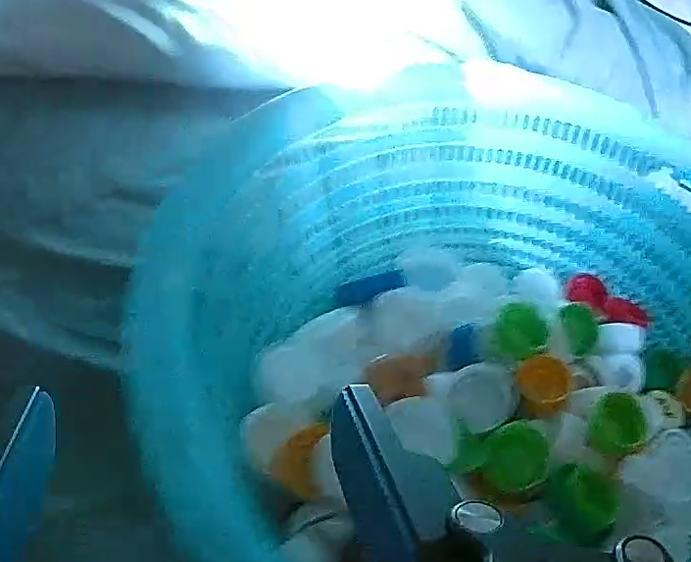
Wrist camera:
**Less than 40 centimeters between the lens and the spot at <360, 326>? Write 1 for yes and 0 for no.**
1

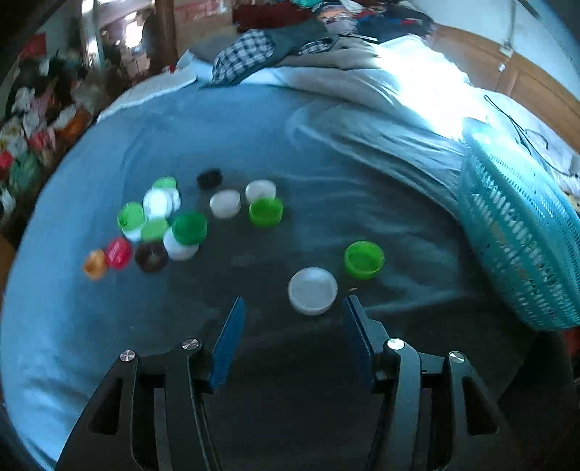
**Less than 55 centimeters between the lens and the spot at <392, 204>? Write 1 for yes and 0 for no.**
1

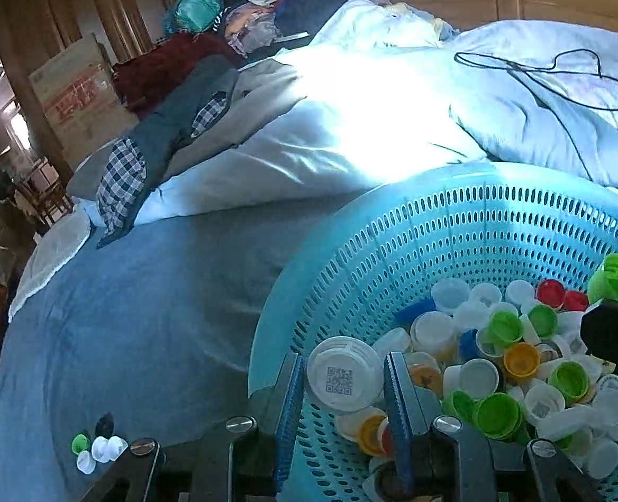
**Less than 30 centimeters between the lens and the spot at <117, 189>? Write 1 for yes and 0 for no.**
0

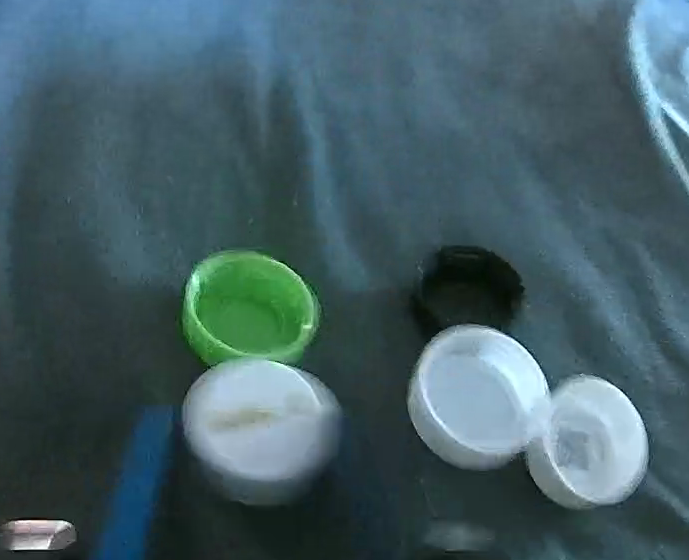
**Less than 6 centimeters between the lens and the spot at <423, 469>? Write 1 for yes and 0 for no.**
0

